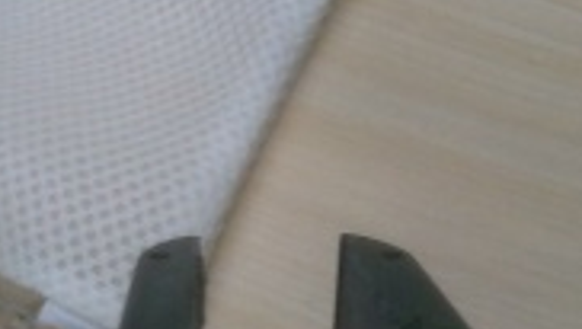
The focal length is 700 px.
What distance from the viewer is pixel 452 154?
0.171 m

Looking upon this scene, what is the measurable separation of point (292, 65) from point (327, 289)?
60mm

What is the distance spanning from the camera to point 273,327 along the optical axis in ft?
0.525

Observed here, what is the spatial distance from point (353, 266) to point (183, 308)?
26 millimetres

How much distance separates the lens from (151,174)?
17.6cm

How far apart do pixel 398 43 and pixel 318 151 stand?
3.6 centimetres

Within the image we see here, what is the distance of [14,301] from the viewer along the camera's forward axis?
0.167m

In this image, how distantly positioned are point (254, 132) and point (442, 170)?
47 mm

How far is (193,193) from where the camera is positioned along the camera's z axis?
0.173m

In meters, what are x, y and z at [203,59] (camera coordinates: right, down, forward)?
(-0.024, -0.028, 0.191)

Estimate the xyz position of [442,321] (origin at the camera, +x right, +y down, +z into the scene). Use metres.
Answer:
(0.016, 0.017, 0.077)

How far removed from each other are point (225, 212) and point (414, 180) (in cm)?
4.6

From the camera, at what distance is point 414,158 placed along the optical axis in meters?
0.172

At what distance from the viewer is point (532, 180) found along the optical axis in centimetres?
16.5

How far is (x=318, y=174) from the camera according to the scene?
174 millimetres

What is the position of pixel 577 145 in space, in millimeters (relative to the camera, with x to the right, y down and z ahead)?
(64, -4, 168)

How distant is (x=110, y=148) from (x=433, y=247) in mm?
85

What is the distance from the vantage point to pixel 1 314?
16.7 centimetres
